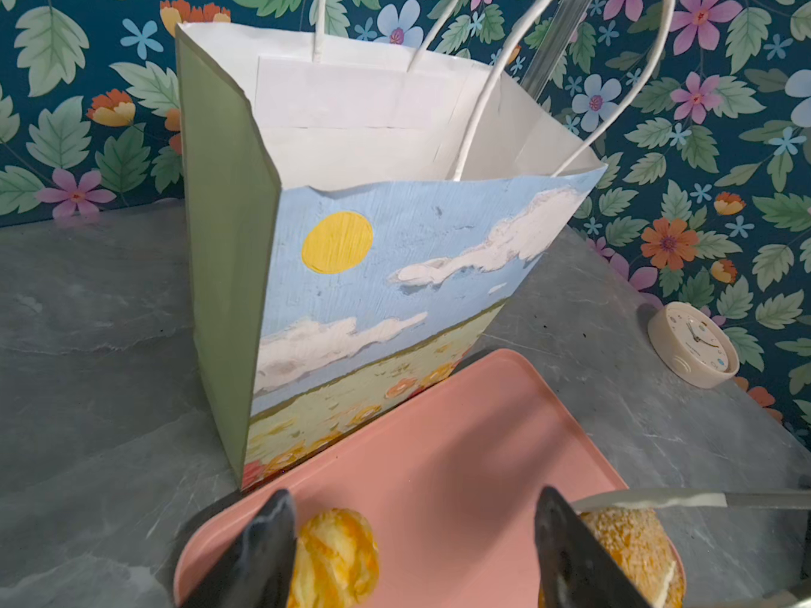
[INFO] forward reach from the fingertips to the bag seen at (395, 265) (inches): 4.4
